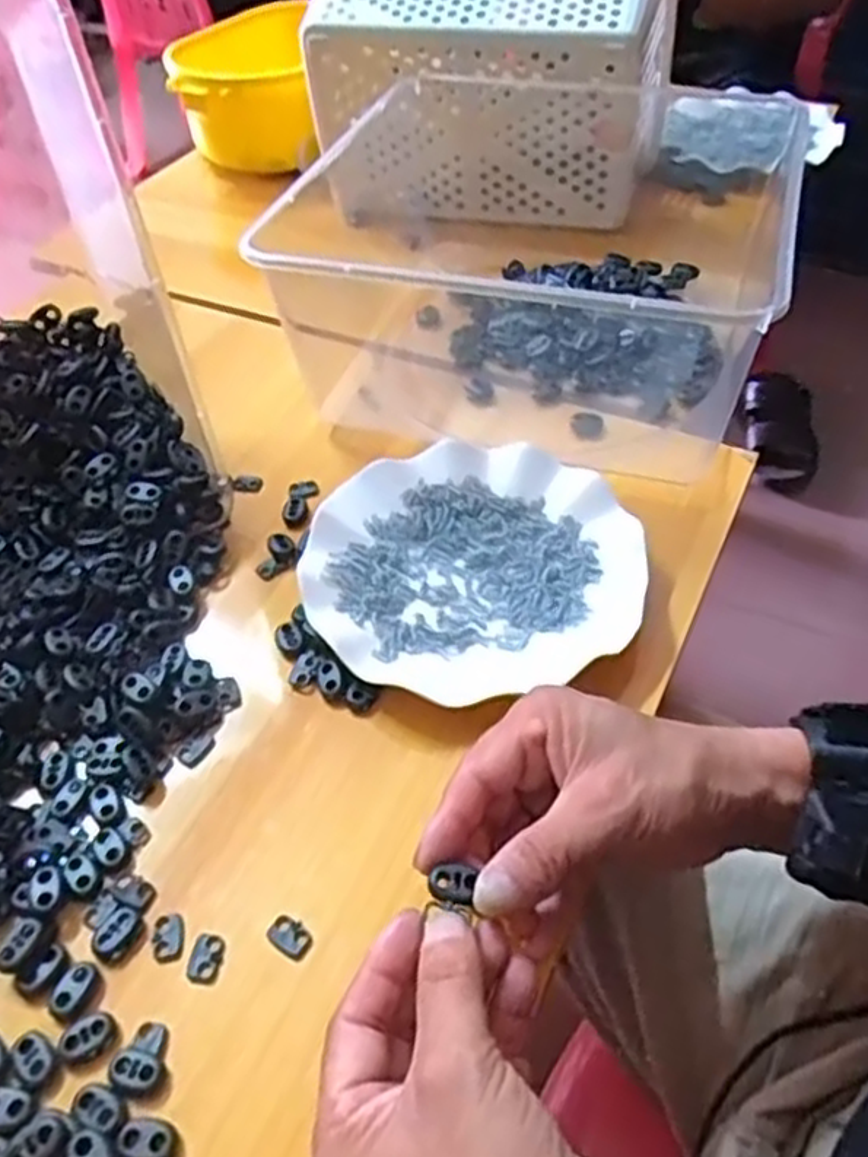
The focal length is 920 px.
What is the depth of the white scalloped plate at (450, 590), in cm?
50.7
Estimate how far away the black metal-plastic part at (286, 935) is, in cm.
38.3
